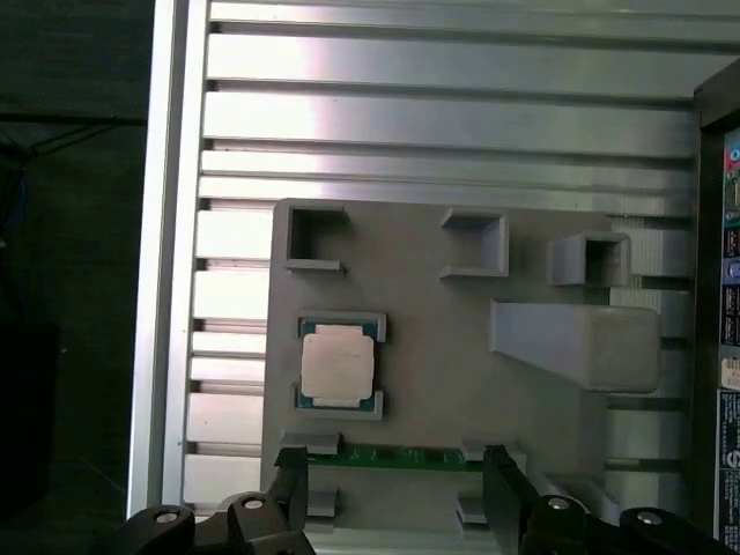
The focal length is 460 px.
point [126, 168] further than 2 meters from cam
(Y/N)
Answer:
N
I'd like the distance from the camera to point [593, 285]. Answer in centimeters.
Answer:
28.2
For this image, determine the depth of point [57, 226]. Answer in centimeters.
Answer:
115.9
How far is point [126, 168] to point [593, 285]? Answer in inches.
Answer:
47.2
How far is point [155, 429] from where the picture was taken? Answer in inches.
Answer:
11.7
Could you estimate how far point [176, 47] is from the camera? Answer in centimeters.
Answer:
30.6
